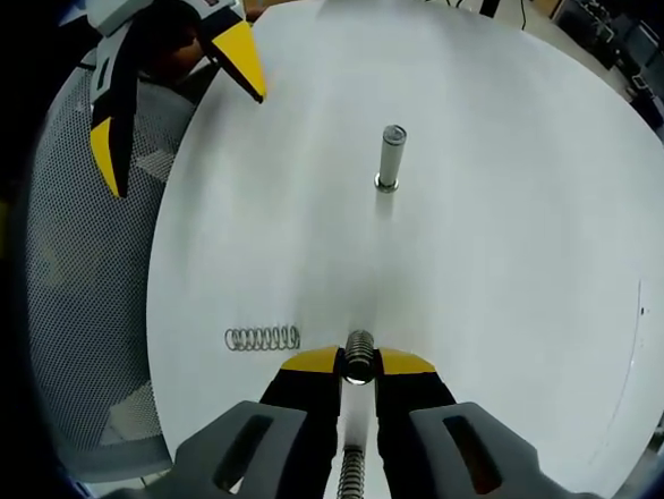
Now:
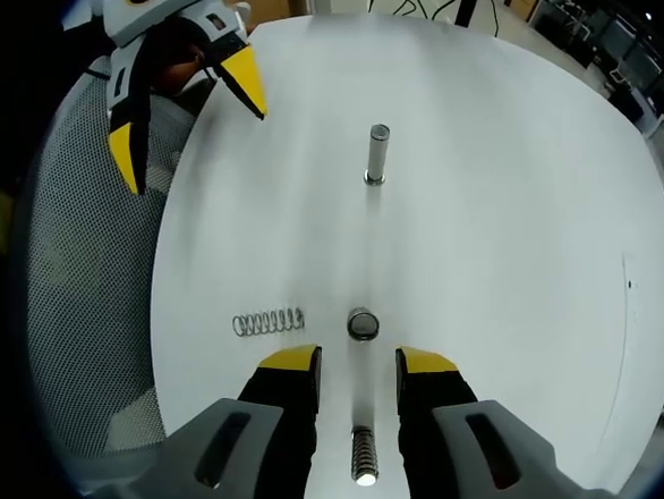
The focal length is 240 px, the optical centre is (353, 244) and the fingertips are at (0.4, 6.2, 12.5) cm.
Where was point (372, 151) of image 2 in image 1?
[384, 156]
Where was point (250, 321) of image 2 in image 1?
[244, 336]
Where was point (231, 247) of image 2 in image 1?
[228, 253]
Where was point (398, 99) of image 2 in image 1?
[416, 92]
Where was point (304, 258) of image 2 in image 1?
[305, 268]
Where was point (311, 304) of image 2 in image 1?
[310, 321]
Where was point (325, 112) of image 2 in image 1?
[337, 101]
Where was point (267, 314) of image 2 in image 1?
[261, 330]
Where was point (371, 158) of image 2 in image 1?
[383, 163]
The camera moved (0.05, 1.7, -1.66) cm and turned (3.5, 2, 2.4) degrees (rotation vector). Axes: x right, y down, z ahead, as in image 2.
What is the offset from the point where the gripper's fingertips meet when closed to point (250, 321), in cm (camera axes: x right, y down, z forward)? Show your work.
Match in image 1: (244, 336)
Lens distortion: too large to triangulate
Estimated depth ≈ 16.3 cm
Right of the camera ≈ -7.7 cm
Down from the camera ≈ 5.8 cm
From the fingertips = (right, down, depth) - fingertips = (-7.7, 5.8, 16.3) - (0.4, 6.2, 12.5) = (-8.1, -0.4, 3.8) cm
Between the fingers? no
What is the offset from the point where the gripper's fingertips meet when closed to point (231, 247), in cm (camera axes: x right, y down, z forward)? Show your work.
Match in image 1: (228, 253)
Lens distortion: small
With the camera's turn undone = (228, 253) rotated by (-3.5, -2, -2.4) degrees = (217, 274)
Shift in y = 274 - 247 = 27 px
Pixels from centre = 274 - 244 = 30 px
Depth = (focal length * move down - pixels from centre * move ahead) / shift = (240 * 1.7 - 30 * (-1.66)) / 27 = (408 - (-49.8)) / 27 = 457.8 / 27 = 17.0 cm
Right of the camera ≈ -9.5 cm
Down from the camera ≈ 0.3 cm
From the fingertips = (right, down, depth) - fingertips = (-9.5, 0.3, 17.0) - (0.4, 6.2, 12.5) = (-9.9, -5.9, 4.5) cm
Between the fingers? no
